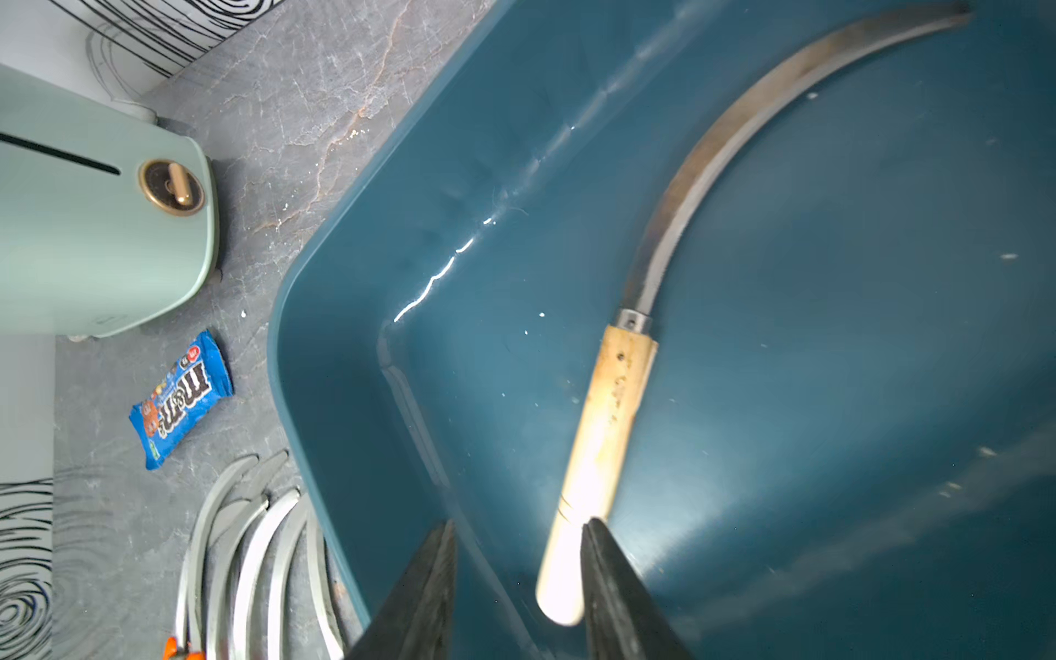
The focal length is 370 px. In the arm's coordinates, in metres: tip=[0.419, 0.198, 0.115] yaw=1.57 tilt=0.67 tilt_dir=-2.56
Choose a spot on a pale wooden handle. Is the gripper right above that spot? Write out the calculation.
Pale wooden handle: at (605, 435)
Spot straight below the gripper: (586, 469)
Gap right in the picture ≈ 0.008 m
Gap up in the picture ≈ 0.014 m
Picture right, in the arm's axes = (cos(yaw), sin(yaw)) = (cos(1.57), sin(1.57)) = (0.001, 1.000)
Picture up, in the arm's axes = (-sin(yaw), cos(yaw)) = (-1.000, 0.001)
Move = gap right × picture right + gap up × picture up = 0.008 × (0.001, 1.000) + 0.014 × (-1.000, 0.001) = (-0.014, 0.008) m
Target = tip + move = (0.419, 0.198) + (-0.014, 0.008) = (0.405, 0.206) m
Distance to move = √((-0.014)² + 0.008²) = 0.016 m
Lined up (within 0.02 m)? 0.016 < 0.02, so yes
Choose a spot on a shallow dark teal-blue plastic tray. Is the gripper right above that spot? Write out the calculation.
Shallow dark teal-blue plastic tray: at (857, 342)
Spot straight below the gripper: (586, 469)
Gap right in the picture ≈ 0.103 m
Gap up in the picture ≈ 0.051 m
Picture right, in the arm's axes = (cos(yaw), sin(yaw)) = (cos(1.57), sin(1.57)) = (0.001, 1.000)
Picture up, in the arm's axes = (-sin(yaw), cos(yaw)) = (-1.000, 0.001)
Move = gap right × picture right + gap up × picture up = 0.103 × (0.001, 1.000) + 0.051 × (-1.000, 0.001) = (-0.051, 0.103) m
Target = tip + move = (0.419, 0.198) + (-0.051, 0.103) = (0.368, 0.301) m
Distance to move = √((-0.051)² + 0.103²) = 0.115 m
Lined up (within 0.02 m)? 0.115 ≥ 0.02, so no
